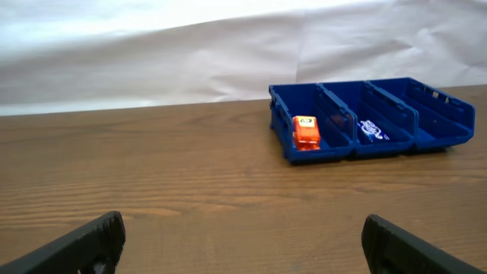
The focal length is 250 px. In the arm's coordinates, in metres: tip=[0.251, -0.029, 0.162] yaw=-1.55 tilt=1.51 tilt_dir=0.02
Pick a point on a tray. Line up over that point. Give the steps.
Tray: pixel (365, 144)
Spot straight below the gripper: below the picture
Error right in the picture ≈ 0.181 m
Error up in the picture ≈ 0.270 m
Picture right, in the arm's axes = (cos(yaw), sin(yaw)) = (cos(-1.55), sin(-1.55)) = (0.021, -1.000)
Picture up, in the arm's axes = (-sin(yaw), cos(yaw)) = (1.000, 0.021)
Move = error right × picture right + error up × picture up = 0.181 × (0.021, -1.000) + 0.270 × (1.000, 0.021) = (0.274, -0.175) m
Goal = tip + move = (0.251, -0.029) + (0.274, -0.175) = (0.525, -0.204) m
Distance to move = √(0.274² + (-0.175)²) = 0.325 m
Lined up already (within 0.02 m)? 0.325 ≥ 0.02, so no
